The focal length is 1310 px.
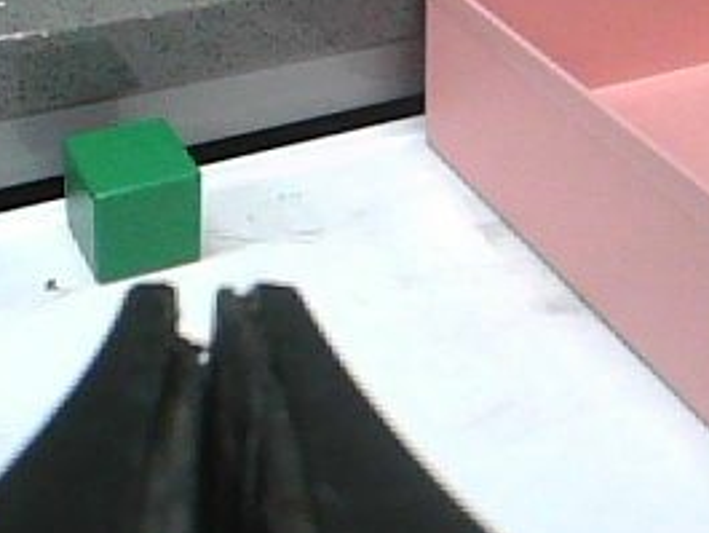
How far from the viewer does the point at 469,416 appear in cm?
52.3

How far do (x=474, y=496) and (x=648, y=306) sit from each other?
0.106 m

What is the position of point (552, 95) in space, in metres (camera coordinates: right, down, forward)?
(0.081, -0.070, 0.543)

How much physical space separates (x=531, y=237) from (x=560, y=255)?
0.021 m

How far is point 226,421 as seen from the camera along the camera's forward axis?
0.112 m

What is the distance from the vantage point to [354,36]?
2.071ft

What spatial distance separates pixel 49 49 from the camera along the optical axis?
1.820 feet

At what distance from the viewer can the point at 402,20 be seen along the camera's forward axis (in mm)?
638

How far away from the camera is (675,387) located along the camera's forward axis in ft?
1.758

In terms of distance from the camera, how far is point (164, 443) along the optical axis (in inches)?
3.81

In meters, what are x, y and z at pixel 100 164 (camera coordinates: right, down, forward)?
(-0.108, -0.043, 0.554)

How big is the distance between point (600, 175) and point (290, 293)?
42.9cm

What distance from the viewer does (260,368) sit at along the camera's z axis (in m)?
0.105

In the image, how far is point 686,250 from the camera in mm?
500

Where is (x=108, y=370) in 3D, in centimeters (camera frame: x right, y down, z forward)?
(-1.9, 0.8, 10.4)

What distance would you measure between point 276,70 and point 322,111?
0.142 ft
